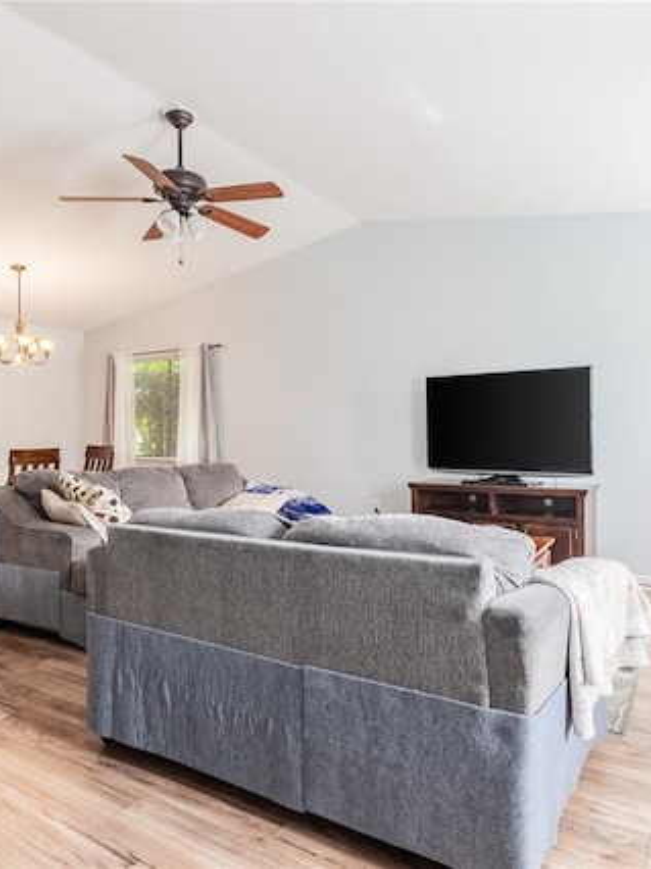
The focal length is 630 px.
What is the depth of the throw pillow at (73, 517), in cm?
338.5
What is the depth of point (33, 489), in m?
3.60
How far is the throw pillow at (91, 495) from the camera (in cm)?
345.9
